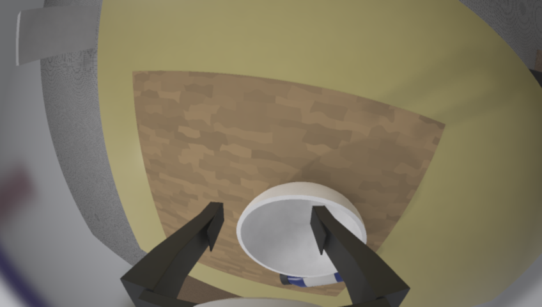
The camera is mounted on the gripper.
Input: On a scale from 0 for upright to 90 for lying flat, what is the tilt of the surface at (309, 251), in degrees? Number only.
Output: 33
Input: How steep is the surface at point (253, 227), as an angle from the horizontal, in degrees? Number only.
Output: 65
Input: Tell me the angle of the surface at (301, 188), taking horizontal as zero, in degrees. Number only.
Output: 82
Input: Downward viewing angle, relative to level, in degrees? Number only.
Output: 61
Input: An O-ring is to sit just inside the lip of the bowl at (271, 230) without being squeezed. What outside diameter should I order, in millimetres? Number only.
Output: 125
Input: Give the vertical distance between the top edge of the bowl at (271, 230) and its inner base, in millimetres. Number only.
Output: 57
